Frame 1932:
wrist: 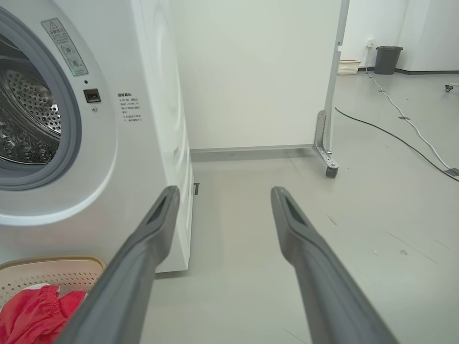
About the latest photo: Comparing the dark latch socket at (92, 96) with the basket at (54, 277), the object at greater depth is the basket.
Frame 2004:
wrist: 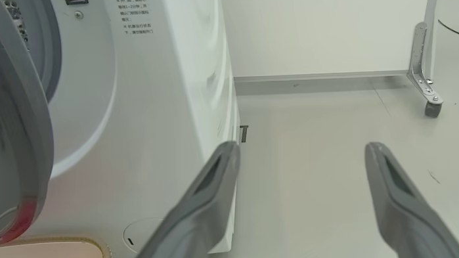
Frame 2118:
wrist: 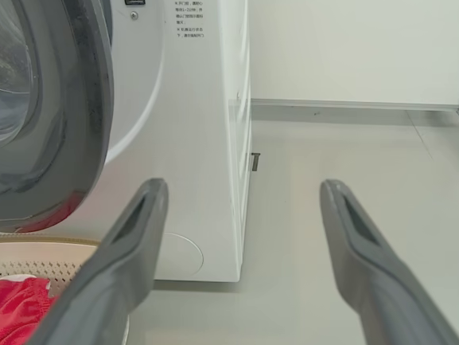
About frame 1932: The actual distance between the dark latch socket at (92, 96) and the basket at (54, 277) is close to 40.5 centimetres.
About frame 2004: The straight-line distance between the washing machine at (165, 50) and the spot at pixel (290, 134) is 57.4 centimetres.
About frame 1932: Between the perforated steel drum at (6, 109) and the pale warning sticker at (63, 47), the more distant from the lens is the perforated steel drum.
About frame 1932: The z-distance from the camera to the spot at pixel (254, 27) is 82.3 centimetres.
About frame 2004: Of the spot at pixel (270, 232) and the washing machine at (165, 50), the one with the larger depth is the spot at pixel (270, 232).
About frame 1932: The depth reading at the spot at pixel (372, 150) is 118.9 centimetres.
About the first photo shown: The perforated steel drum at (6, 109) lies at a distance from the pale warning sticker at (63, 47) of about 53.9 centimetres.
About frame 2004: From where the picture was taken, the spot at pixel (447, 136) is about 76.8 centimetres away.
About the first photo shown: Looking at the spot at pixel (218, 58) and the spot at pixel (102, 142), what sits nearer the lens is the spot at pixel (102, 142).
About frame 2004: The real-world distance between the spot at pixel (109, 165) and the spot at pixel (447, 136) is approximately 79.8 centimetres.
